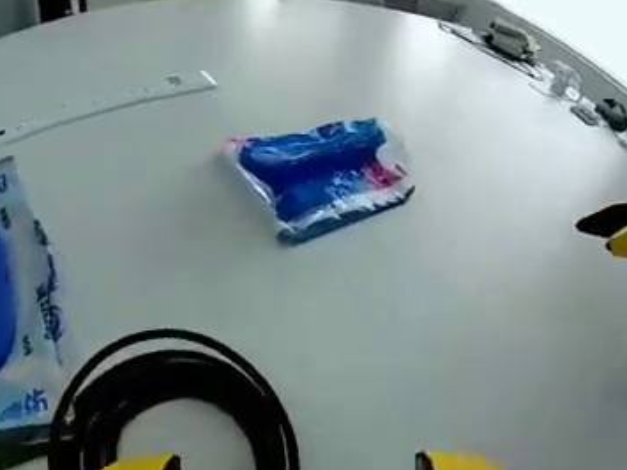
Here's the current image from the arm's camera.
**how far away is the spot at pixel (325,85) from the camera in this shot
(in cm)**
about 42.6cm

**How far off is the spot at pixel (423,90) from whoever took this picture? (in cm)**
about 49.7cm

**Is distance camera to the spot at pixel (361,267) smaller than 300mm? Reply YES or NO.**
YES

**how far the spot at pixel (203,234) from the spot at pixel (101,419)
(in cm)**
about 12.4cm

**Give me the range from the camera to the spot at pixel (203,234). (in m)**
about 0.221m

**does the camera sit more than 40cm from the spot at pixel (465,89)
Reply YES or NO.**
YES

